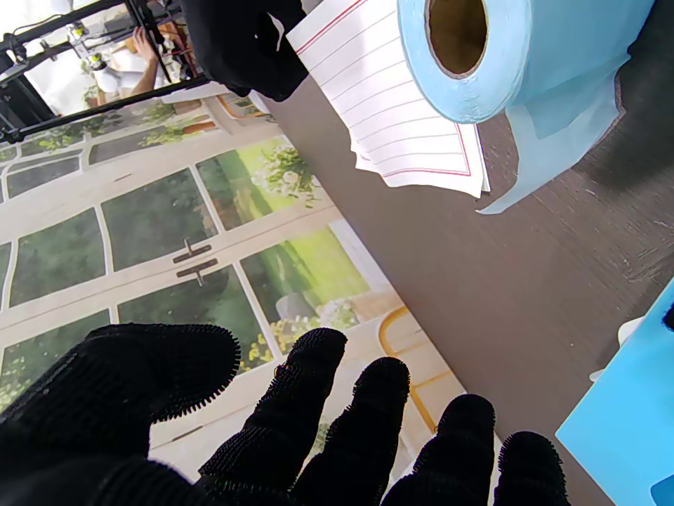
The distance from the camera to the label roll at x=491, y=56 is 15.8 centimeters.
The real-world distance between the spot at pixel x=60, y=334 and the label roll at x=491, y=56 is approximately 68.6 centimeters.
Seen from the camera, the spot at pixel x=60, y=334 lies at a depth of 57.8 centimeters.
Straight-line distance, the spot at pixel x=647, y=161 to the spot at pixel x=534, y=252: 10.6 centimeters.
